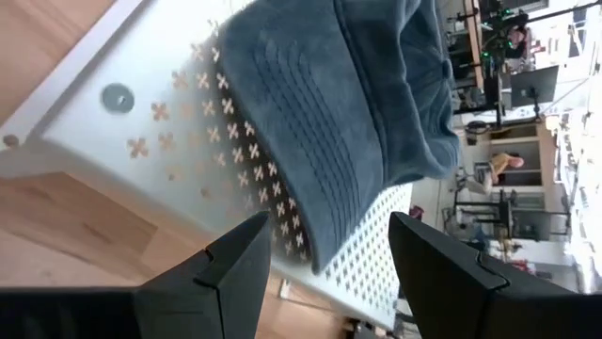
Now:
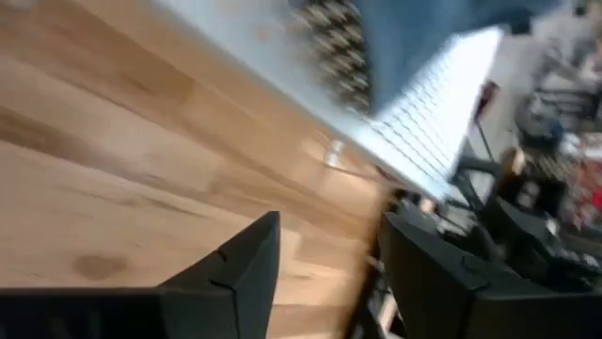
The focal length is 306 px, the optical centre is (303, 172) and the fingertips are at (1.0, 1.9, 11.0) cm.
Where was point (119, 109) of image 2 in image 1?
[69, 258]
